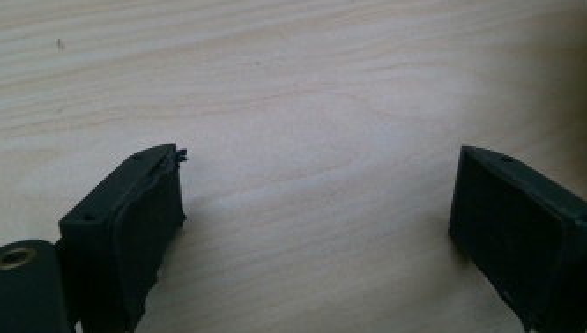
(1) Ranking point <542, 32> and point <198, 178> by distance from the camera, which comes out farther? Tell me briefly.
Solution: Looks like point <542, 32>.
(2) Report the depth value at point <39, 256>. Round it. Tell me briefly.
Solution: Close to 6cm.
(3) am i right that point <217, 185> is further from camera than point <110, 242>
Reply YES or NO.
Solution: YES.
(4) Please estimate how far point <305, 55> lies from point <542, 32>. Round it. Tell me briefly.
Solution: My estimate is 9cm.
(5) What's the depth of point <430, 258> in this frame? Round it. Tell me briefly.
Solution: Maybe 10cm.
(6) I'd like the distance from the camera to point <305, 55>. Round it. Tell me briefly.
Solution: The camera is 13cm from point <305, 55>.
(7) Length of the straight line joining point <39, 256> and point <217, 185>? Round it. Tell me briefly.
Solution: About 5cm apart.
